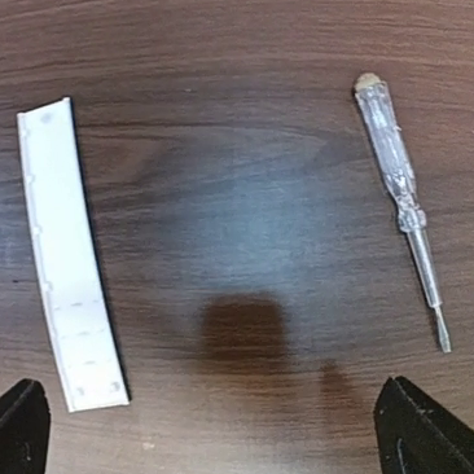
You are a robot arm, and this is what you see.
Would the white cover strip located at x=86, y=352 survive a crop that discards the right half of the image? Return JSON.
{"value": "yes"}

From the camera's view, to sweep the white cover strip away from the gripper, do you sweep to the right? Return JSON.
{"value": "no"}

